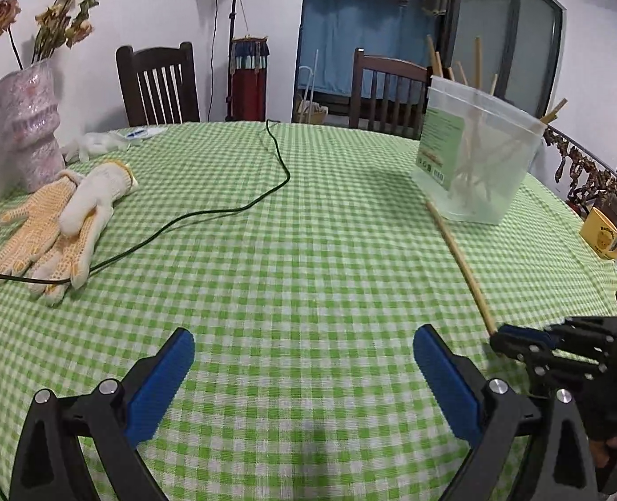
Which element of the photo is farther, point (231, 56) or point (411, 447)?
point (231, 56)

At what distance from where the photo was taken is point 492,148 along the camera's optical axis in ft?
0.87

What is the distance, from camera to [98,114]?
22.60 inches

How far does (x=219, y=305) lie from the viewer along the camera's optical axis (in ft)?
0.65

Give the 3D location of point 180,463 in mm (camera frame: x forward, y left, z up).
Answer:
(107, 72, -121)

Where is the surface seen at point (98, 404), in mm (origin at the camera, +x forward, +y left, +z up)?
(51, 59, -44)

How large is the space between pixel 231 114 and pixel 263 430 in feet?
5.67

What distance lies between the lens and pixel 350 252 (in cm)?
26.2

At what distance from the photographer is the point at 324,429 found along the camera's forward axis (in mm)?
138

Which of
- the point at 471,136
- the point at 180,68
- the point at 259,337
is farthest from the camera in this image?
the point at 180,68

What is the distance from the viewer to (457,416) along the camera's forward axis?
66 millimetres

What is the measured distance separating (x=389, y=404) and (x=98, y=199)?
0.34 m

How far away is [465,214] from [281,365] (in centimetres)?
31.6

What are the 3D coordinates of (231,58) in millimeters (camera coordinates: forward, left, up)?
(1270, 446, 1127)

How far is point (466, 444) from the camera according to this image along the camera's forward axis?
12.6cm

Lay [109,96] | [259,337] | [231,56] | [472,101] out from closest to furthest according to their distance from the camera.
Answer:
[259,337] → [472,101] → [109,96] → [231,56]

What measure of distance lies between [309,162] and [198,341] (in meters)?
0.33

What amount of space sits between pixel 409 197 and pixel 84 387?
0.42 m

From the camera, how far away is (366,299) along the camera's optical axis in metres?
0.22

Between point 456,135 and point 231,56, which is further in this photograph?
point 231,56

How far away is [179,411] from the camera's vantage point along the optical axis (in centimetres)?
13.2

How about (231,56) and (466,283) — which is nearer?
(466,283)

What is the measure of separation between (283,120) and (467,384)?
200.8 centimetres
